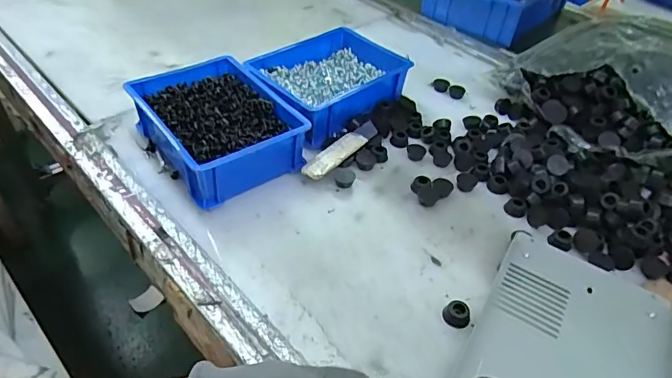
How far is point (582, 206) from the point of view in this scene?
0.512 m

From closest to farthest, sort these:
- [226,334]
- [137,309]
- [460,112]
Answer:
[226,334]
[460,112]
[137,309]

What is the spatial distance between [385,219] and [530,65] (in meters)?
0.328

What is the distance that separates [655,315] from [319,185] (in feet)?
1.166

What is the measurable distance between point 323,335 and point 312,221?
5.35 inches

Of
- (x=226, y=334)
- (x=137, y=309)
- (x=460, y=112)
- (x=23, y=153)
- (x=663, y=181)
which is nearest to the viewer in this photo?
(x=226, y=334)

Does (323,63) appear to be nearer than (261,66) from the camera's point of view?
No

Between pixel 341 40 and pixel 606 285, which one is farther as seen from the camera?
pixel 341 40

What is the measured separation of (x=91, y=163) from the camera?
552 mm

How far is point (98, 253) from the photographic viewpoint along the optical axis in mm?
1373

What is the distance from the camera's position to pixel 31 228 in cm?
139.4

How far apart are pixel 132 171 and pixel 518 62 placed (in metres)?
0.542

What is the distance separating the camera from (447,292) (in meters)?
0.454

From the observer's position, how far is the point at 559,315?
42.4 cm

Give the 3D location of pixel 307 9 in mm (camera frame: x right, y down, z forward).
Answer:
(-57, -354, 928)

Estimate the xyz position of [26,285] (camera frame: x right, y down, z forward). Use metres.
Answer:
(-0.851, 0.264, 1.292)

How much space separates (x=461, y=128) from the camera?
0.648 meters

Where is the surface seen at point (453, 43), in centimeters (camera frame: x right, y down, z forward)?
(21.0, -26.0, 84.1)

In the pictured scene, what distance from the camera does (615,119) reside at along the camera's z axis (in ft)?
1.907

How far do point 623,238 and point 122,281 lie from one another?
125.4 cm

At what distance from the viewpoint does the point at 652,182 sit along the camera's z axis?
549mm

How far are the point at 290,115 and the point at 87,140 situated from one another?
0.252m

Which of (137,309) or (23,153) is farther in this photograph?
(23,153)
